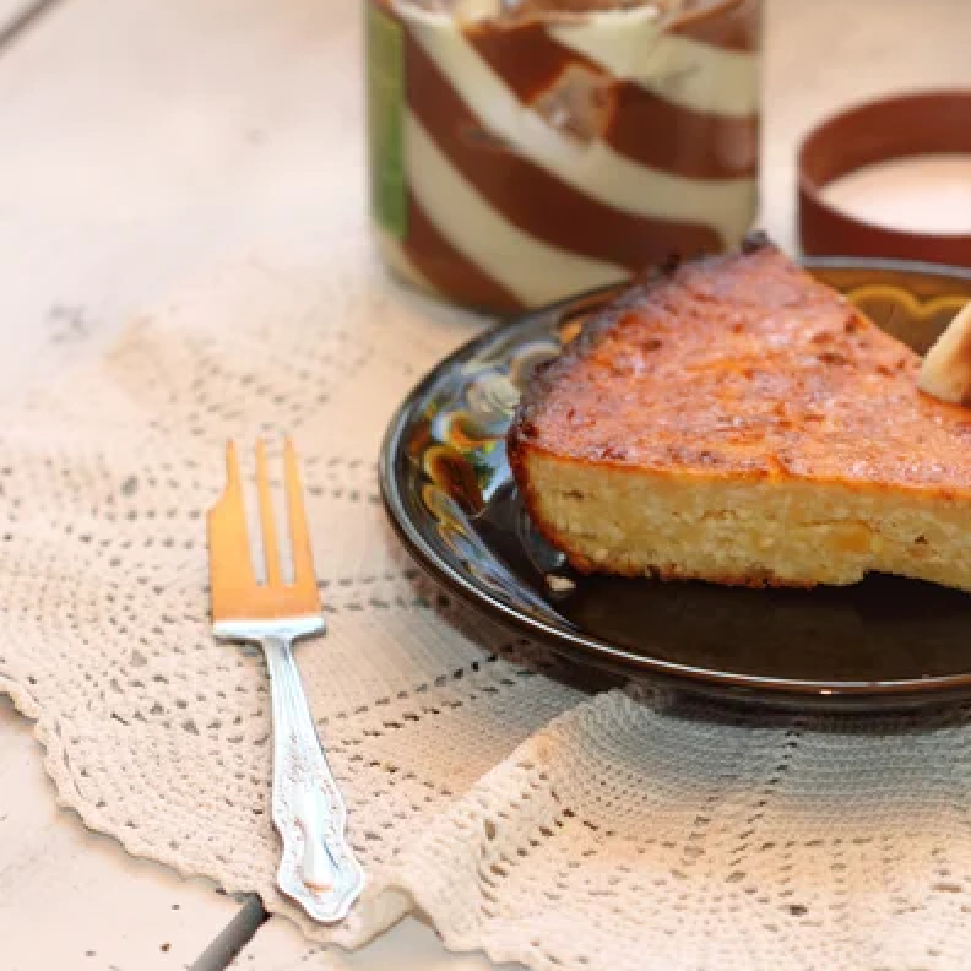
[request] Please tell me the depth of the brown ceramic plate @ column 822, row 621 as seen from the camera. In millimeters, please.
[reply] 580 mm from the camera.
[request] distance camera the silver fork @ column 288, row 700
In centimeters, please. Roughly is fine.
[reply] The depth is 57 cm.
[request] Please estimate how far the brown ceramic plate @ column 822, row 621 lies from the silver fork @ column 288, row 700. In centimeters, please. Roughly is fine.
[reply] My estimate is 10 cm.
